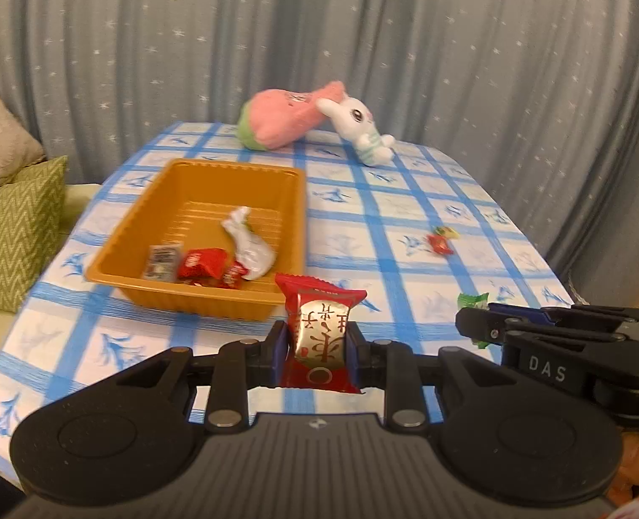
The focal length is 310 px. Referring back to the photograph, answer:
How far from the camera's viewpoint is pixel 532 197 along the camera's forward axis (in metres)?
1.063

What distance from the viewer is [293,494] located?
0.041 meters

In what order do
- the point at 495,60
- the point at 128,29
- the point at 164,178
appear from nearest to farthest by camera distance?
the point at 164,178 < the point at 128,29 < the point at 495,60

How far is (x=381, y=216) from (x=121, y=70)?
2.816 feet

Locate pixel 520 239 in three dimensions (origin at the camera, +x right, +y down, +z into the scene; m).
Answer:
(0.404, -0.037, 0.538)

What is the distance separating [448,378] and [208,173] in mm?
453

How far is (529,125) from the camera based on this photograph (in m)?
0.907

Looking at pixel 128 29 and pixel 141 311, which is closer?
pixel 141 311

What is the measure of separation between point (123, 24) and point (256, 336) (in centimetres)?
93.7

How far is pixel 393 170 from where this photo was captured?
676 millimetres

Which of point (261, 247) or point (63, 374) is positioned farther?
point (261, 247)

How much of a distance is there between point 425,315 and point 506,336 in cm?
22.2

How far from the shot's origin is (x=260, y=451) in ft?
0.168

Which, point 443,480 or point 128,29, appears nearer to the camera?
point 443,480

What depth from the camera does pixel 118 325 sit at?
27.6 cm

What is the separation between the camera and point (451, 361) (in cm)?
8.7

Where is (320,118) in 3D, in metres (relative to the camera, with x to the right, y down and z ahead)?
(0.003, -0.303, 0.632)

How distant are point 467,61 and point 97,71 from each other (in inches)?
44.24

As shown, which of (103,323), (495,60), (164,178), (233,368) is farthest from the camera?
(495,60)

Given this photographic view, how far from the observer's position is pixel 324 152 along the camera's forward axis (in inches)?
27.70

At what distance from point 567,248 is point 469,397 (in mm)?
1621

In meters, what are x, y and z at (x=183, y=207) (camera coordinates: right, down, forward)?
(-0.211, -0.080, 0.451)

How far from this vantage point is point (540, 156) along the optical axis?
962 millimetres
